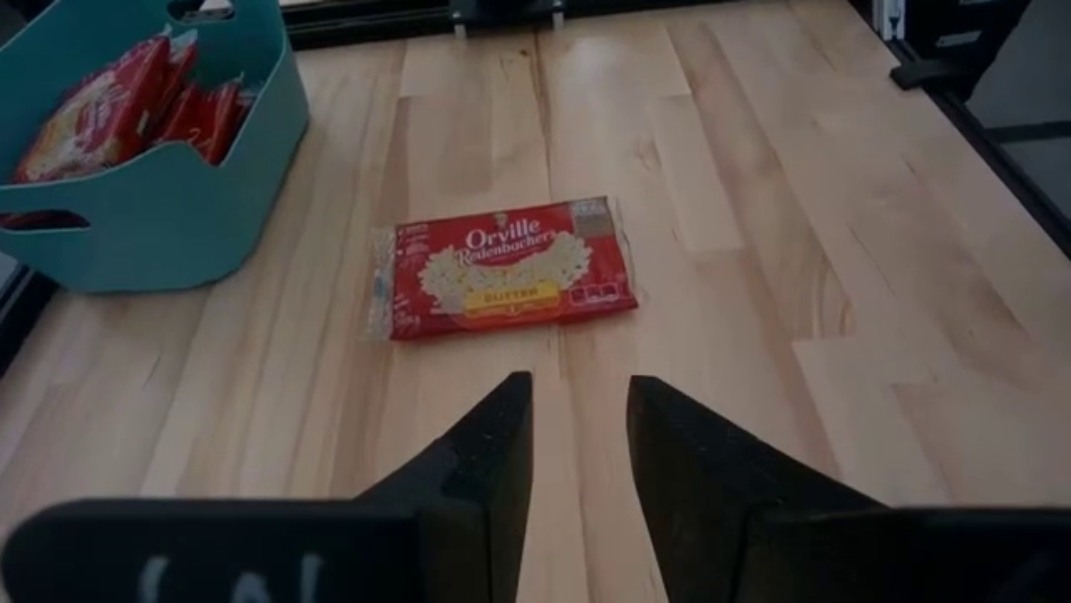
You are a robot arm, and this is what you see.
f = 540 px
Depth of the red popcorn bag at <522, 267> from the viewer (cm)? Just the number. 36.8
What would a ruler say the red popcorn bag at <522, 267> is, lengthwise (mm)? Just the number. 175
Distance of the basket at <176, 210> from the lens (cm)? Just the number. 34.3
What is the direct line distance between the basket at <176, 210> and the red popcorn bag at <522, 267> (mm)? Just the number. 225
